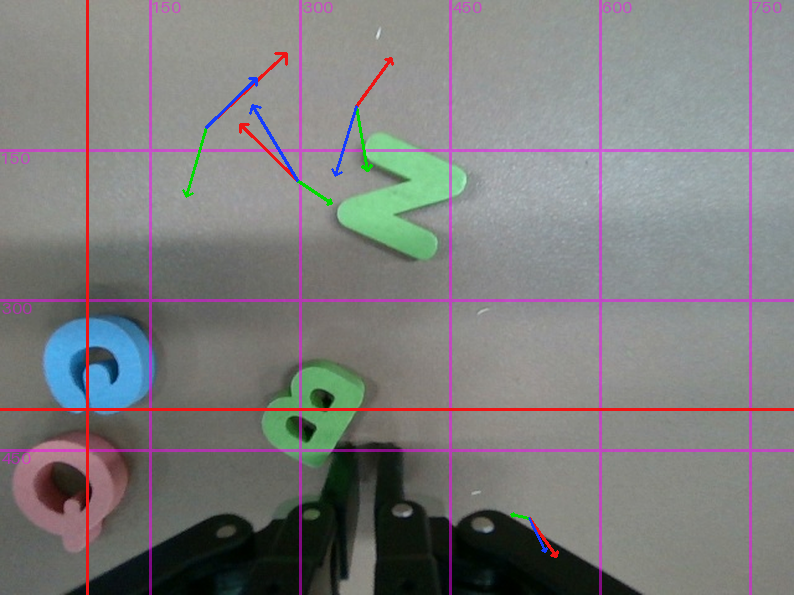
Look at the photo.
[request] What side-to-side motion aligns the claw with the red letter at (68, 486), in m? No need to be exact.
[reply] Left 0.10 metres
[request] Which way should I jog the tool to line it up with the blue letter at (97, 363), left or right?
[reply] Left
